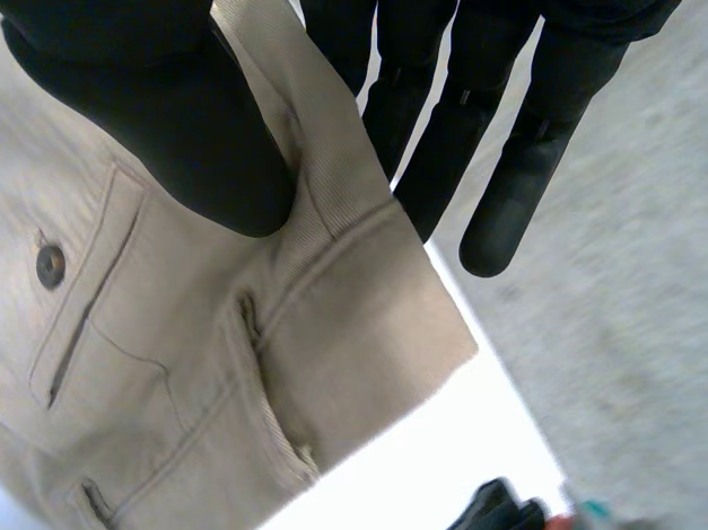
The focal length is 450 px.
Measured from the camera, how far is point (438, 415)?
51.6cm

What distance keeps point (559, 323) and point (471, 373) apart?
155 millimetres

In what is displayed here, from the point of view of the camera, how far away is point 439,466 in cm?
47.0

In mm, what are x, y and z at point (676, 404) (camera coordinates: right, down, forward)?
(415, 179, 572)

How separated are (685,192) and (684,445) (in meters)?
0.32

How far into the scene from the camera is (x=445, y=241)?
755 millimetres

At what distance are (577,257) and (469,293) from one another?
0.17m

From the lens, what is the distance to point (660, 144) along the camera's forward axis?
56.5 centimetres

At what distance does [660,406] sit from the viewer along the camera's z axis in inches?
22.97

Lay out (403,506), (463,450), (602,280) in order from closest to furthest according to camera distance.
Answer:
1. (403,506)
2. (463,450)
3. (602,280)

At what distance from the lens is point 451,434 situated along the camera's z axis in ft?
1.69

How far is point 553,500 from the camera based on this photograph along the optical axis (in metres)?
0.60

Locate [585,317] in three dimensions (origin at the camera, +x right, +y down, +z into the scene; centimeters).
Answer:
(32.7, 7.4, 63.1)

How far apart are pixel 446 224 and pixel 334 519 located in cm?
51.1

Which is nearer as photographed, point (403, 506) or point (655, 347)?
point (403, 506)

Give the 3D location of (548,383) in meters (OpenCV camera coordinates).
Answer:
(0.291, 0.178, 0.668)

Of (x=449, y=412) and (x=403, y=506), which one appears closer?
(x=403, y=506)

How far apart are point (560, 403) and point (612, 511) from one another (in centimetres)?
15.7

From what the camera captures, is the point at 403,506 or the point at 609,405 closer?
the point at 403,506

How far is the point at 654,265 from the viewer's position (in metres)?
0.58

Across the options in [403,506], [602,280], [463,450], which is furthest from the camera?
[602,280]

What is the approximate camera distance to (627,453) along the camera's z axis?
61.1 centimetres

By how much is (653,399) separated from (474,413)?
24.1 cm
